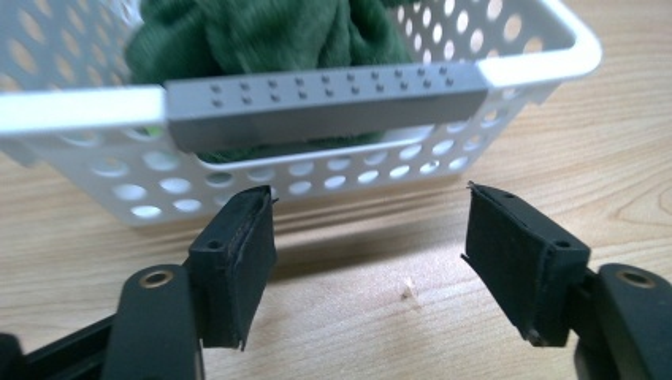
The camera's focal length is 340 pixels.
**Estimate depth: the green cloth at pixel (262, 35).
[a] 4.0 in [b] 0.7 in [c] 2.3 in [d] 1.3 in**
a

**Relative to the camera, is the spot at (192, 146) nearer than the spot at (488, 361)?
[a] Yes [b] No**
a

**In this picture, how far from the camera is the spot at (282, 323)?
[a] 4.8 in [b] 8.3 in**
a

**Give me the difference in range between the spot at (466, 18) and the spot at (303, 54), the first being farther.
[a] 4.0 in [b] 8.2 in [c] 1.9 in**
c

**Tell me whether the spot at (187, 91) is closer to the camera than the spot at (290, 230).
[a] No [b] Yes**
b

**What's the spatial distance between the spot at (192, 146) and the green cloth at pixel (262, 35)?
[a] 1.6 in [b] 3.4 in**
a

